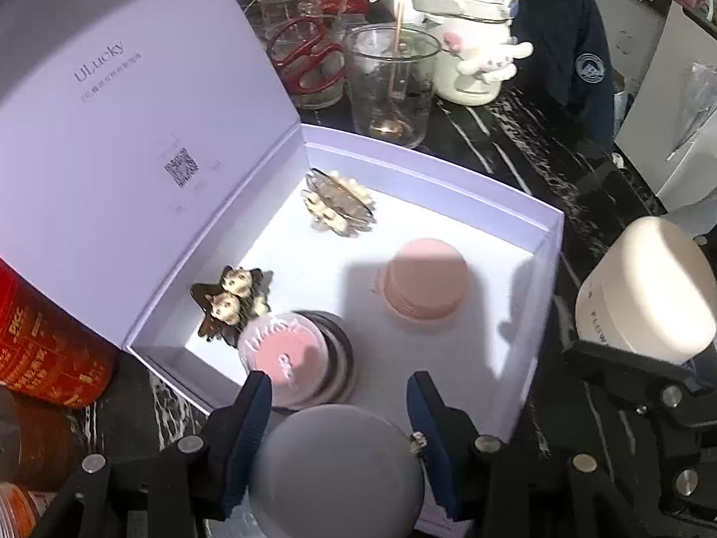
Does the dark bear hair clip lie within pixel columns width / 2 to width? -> No
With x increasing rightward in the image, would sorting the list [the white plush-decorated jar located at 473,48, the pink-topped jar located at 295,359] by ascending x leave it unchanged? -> No
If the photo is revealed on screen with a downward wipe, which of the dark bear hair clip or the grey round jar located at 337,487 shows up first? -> The dark bear hair clip
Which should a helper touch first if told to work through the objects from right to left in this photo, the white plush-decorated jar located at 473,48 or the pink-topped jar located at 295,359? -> The white plush-decorated jar
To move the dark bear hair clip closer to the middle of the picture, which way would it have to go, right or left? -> Right
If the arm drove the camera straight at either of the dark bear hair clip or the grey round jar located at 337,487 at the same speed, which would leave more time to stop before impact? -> The dark bear hair clip
